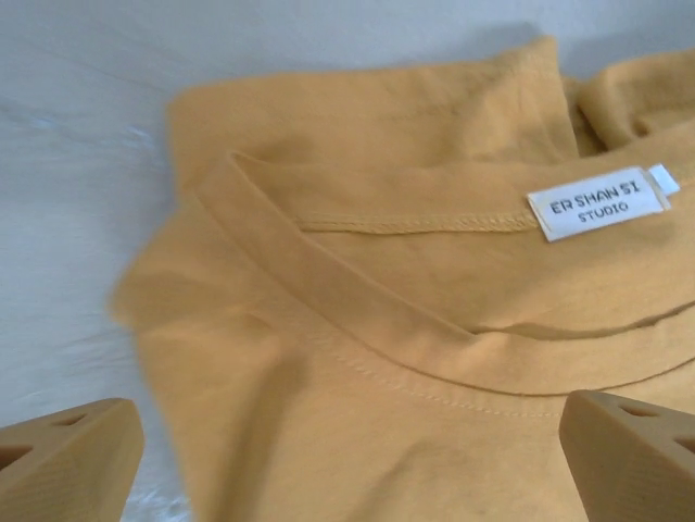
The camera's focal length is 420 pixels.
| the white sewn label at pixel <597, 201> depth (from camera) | 5.2 inches |
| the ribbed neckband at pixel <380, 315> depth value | 4.7 inches |
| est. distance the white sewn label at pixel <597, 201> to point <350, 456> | 4.2 inches |
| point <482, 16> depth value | 6.7 inches |
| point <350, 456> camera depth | 4.6 inches |
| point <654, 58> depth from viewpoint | 6.7 inches |
